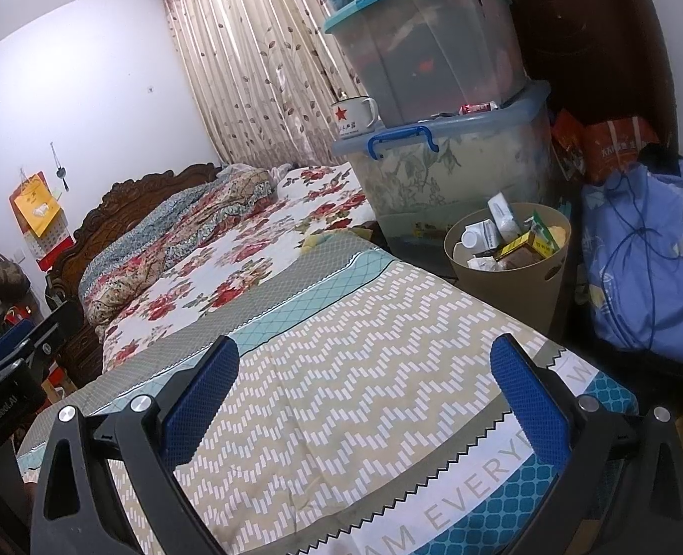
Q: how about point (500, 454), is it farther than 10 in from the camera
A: Nope.
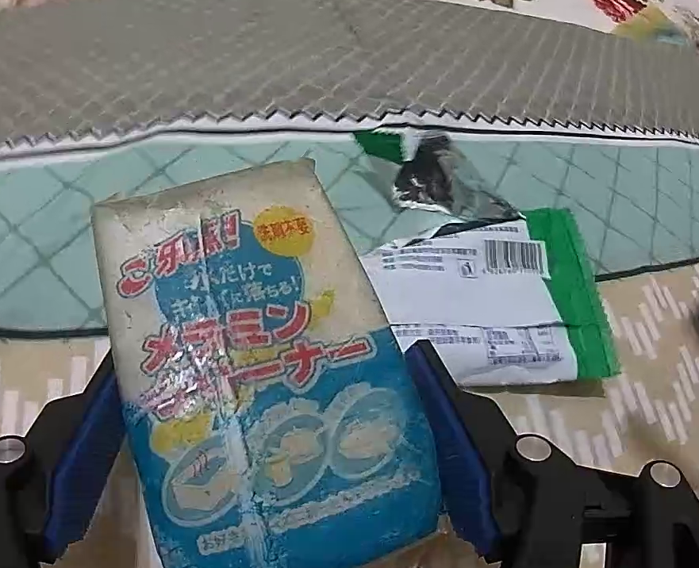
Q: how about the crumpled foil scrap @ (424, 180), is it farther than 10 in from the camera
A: Nope.
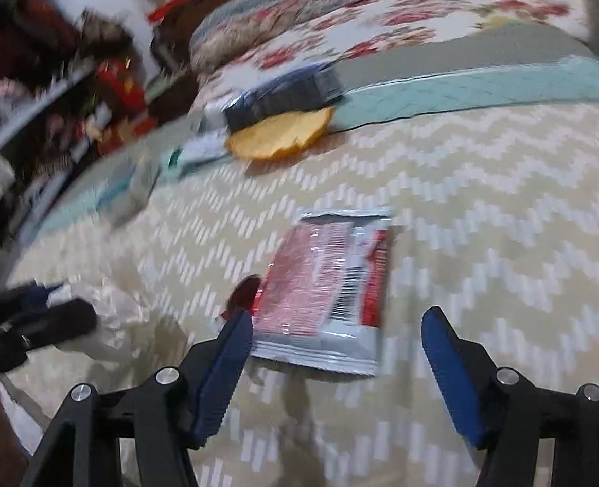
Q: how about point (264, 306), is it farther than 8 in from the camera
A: Nope.
